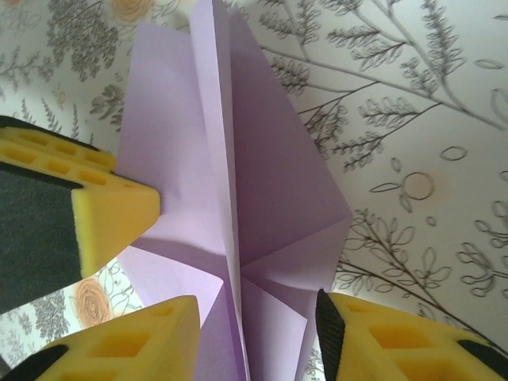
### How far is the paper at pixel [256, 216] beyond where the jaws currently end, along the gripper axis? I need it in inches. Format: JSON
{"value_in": 1.5}

